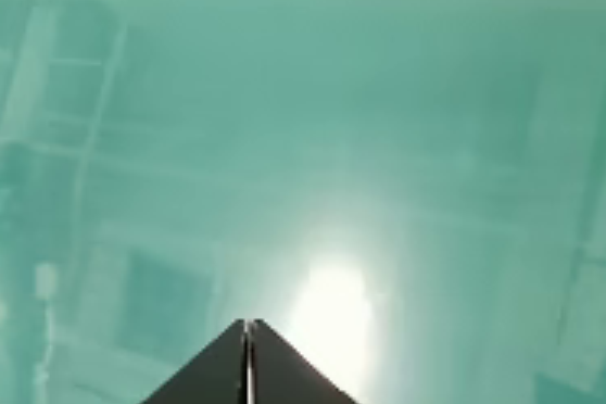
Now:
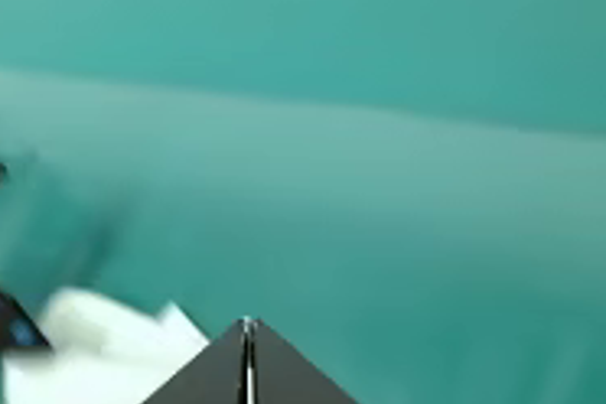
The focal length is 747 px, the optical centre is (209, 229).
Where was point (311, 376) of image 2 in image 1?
on the gripper
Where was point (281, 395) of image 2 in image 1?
on the gripper
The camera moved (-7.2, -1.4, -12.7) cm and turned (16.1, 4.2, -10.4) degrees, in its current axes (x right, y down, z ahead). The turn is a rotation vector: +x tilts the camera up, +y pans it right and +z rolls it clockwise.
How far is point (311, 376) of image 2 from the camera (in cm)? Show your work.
In image 1: it moves with the camera, so can't triangulate
Depth by eye ≈ 13.3 cm
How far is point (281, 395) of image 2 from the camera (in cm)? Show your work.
In image 1: it moves with the camera, so can't triangulate
Depth by eye ≈ 12.6 cm
